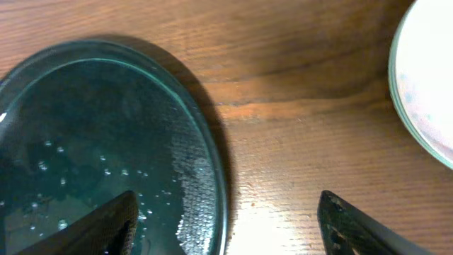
Prompt: Along the direction of approach, how far does the pale round plate @ (x=425, y=85) lie ahead of the tips?
Response: roughly 0.112 metres

Prompt: Is it a move to the right to line the TCP up with the pale round plate @ (x=425, y=85)?
Response: yes

Prompt: Is it an upward or downward move in the gripper's image to point at the pale round plate @ (x=425, y=85)?
Response: up

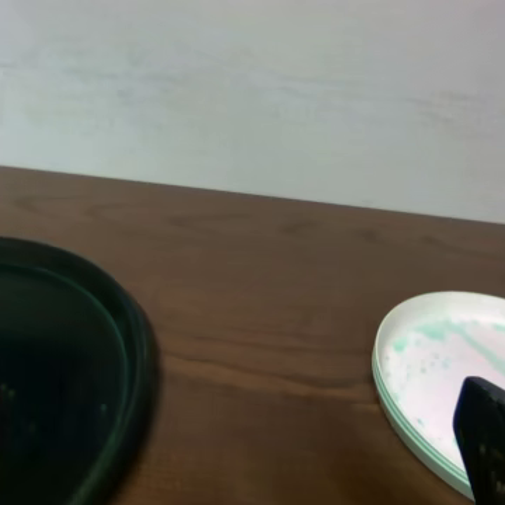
Prompt: Along the direction of approach, how far does the tray @ (x=31, y=337) lie ahead of the tips?
Response: roughly 0.214 metres

Prompt: Is it a move to the right to line the TCP up with the tray @ (x=31, y=337)?
Response: no

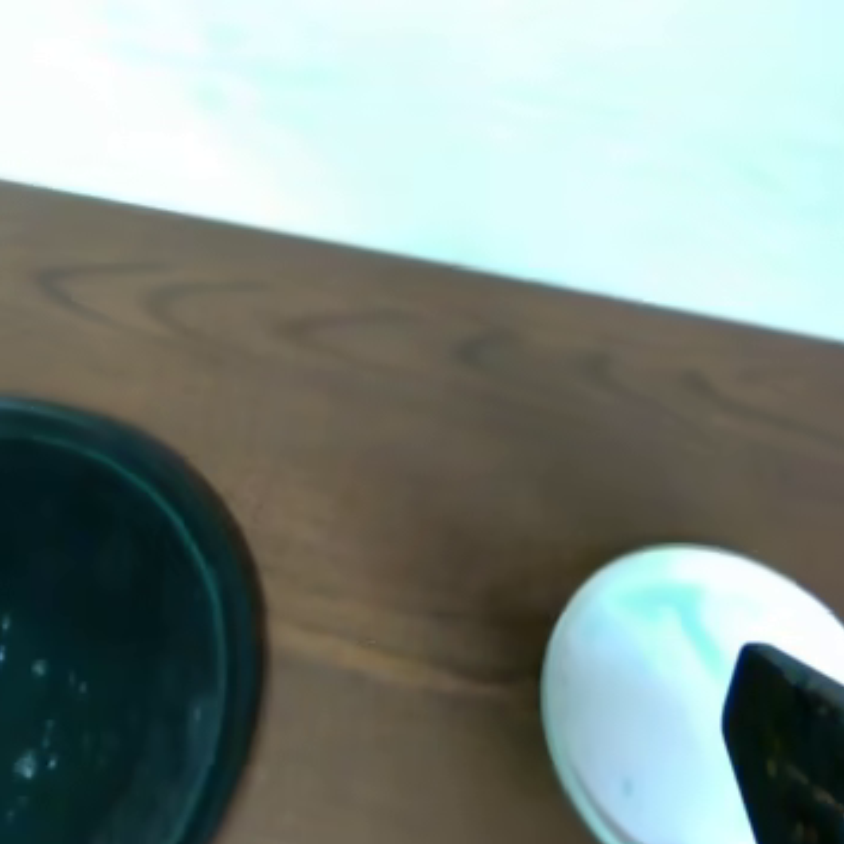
Prompt: Along the direction of approach, how far does the pale plate @ (x=685, y=692) lie ahead of the tips?
Response: roughly 0.254 metres

Prompt: Is it a move to the right to line the TCP up with the pale plate @ (x=685, y=692)?
Response: yes

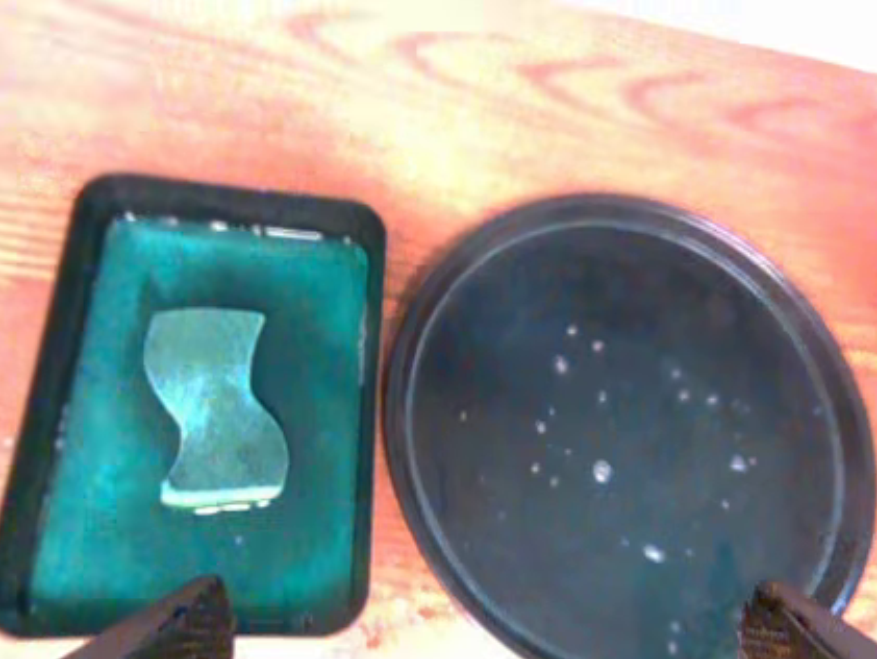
Prompt: Along the direction of approach, how far does the teal sponge lie ahead of the tips?
Response: roughly 0.268 metres

Prompt: Is it a move to the right to line the TCP up with the rectangular dark green tray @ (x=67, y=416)?
Response: no

